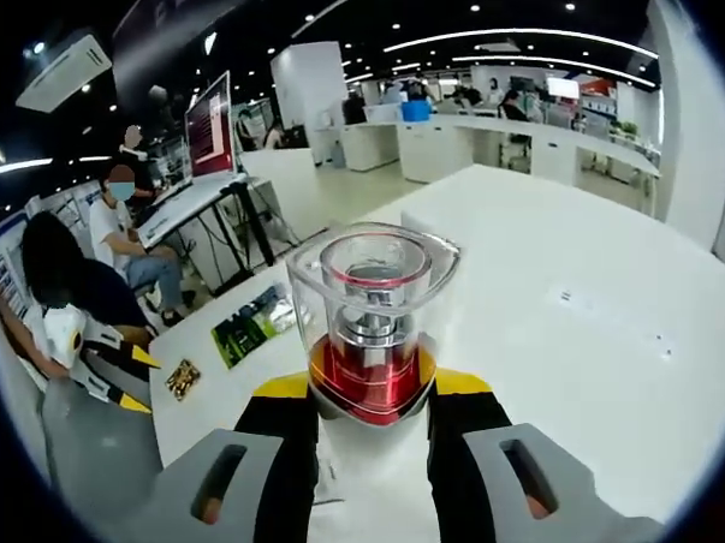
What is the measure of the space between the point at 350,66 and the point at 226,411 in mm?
5970

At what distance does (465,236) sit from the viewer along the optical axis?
48.3 cm

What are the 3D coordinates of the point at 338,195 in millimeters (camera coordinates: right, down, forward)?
(-298, -933, 3009)

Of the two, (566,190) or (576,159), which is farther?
(576,159)

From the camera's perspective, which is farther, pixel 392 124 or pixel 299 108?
pixel 299 108

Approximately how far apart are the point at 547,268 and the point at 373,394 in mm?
429

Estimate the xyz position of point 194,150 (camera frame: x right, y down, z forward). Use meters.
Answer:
(-0.494, -0.343, 0.558)

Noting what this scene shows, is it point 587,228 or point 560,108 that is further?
point 560,108

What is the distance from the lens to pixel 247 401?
0.27 m

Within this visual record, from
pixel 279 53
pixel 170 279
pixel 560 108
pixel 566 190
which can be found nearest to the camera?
pixel 566 190

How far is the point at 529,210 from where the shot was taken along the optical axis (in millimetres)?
523

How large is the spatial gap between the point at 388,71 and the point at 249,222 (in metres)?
5.74

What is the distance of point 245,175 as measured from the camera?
0.47 m

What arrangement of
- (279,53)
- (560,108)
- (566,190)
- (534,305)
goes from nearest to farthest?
1. (534,305)
2. (566,190)
3. (560,108)
4. (279,53)

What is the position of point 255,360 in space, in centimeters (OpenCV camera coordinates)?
(-15.3, 12.8, 32.4)

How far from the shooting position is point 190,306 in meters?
1.64

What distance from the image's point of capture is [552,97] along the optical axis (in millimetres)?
2728

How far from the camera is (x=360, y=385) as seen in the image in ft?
0.25

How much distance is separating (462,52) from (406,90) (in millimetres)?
1811

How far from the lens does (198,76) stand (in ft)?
9.49

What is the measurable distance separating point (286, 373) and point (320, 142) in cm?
450.2

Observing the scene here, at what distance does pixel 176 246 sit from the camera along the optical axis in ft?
4.08

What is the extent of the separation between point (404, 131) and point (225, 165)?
2640mm
